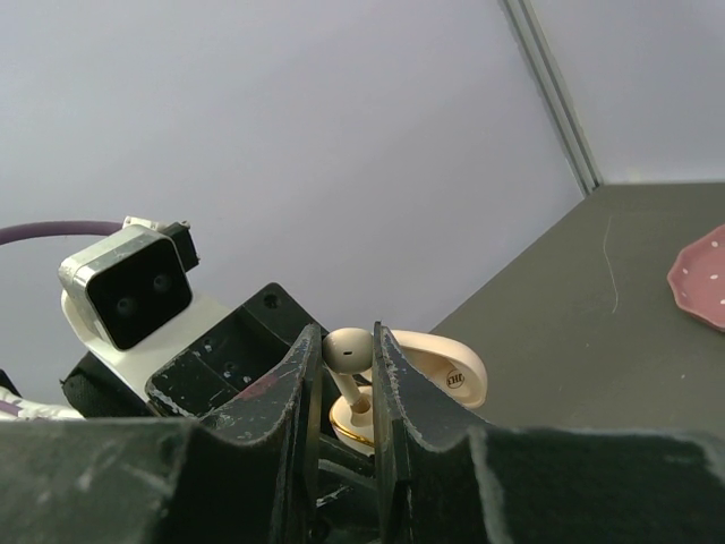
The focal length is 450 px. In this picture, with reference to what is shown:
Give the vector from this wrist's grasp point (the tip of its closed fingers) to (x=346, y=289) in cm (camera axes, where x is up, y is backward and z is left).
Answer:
(-0.2, -55.2, 2.2)

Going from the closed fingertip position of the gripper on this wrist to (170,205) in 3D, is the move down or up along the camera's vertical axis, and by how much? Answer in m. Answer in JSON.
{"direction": "up", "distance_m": 0.114}

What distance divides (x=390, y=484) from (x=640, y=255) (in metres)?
0.616

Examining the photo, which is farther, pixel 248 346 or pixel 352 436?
pixel 248 346

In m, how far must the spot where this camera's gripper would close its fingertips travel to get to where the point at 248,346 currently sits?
0.074

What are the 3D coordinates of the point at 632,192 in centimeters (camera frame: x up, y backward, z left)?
(13.6, -71.5, -44.0)

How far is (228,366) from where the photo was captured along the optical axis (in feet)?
0.640

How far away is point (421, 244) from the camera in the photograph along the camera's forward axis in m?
0.737

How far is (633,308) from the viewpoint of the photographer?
50.9cm

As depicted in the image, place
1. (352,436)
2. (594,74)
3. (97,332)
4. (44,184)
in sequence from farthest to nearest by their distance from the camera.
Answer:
(594,74) > (44,184) > (97,332) > (352,436)

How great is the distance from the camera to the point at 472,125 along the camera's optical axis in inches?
28.96

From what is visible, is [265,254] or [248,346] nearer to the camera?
[248,346]

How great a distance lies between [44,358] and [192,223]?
257 millimetres

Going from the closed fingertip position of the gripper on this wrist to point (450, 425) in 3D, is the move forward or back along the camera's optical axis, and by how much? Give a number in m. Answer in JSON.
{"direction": "back", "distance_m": 0.076}

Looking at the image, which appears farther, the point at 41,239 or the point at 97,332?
the point at 41,239

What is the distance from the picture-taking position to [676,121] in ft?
2.083

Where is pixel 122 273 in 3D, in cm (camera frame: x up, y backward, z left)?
(0.1, -17.8, 9.7)

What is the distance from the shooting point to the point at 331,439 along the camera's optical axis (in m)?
0.157

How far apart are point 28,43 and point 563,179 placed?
0.828 metres

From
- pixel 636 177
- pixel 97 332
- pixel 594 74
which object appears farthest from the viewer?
pixel 636 177

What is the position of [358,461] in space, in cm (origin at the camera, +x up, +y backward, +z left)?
(-6.3, -14.9, 0.1)

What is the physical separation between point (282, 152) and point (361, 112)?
5.36 inches

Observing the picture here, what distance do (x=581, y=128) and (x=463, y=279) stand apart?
341 mm

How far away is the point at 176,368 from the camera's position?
0.573 feet

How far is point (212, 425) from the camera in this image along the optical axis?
71 mm

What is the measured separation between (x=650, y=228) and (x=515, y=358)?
0.277 metres

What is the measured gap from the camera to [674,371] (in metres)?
0.417
